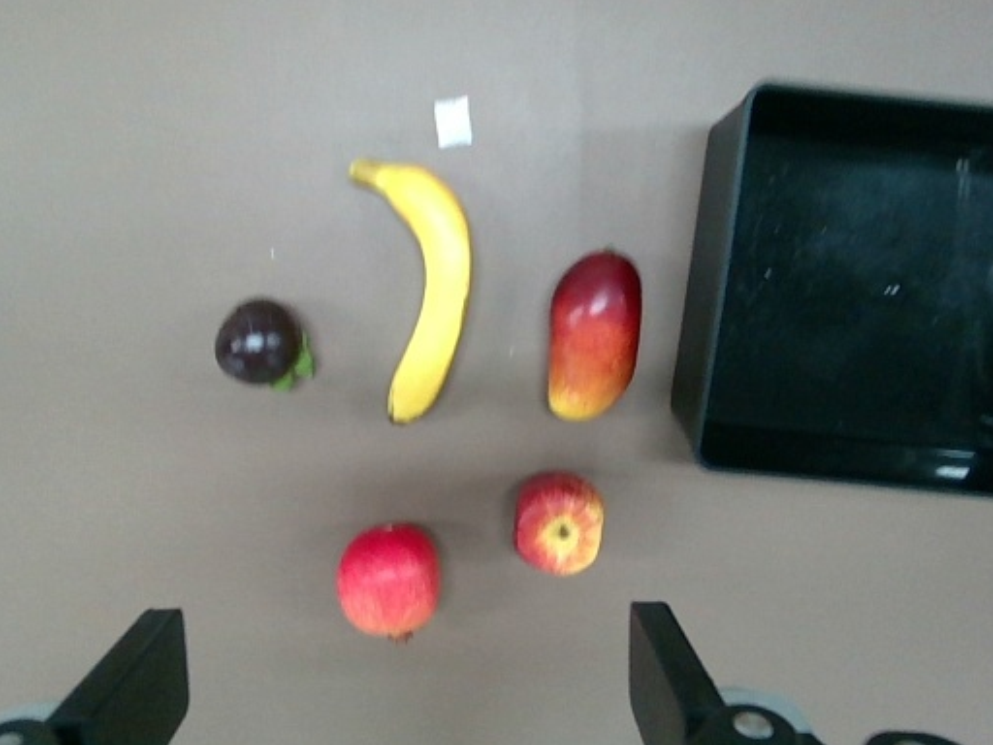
How much up or down, in end-effector terms, separates the jaws' aim from the banana located at (435, 301)? Use centimetres. Tell me briefly.
Move 6cm up.
What is the depth gap between the gripper fingertips and the small pale tag located at (454, 121), along the approach direction only? Use centimetres. Tell me briefly.
About 39cm along the axis.
Distance the end effector must still advance to draw even with the banana located at (435, 301)? Use centimetres. Tell me briefly.
About 37cm along the axis.
Operator here: in the gripper camera, should I jog up or down to aim at the small pale tag located at (454, 121)? Tell me briefly.
Nudge it up.
